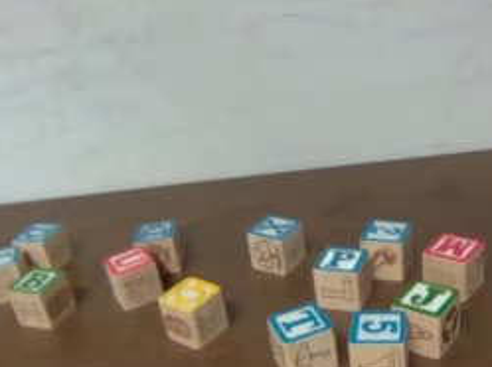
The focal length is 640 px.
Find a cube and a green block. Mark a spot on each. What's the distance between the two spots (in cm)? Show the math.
Cube: pixel (273, 239), depth: about 44.8 cm
Green block: pixel (427, 298), depth: about 36.4 cm
Difference in the image plane: about 9.7 cm
Depth difference = 44.8 - 36.4 = 8.4 cm
Distance = sqrt(difference in the image plane^2 + depth difference^2) = sqrt(9.7^2 + 8.4^2) = 12.8 cm
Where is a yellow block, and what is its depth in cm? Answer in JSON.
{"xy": [194, 291], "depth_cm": 40.2}
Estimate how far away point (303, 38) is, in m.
0.563
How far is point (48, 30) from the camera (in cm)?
56.1
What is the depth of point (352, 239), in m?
0.491
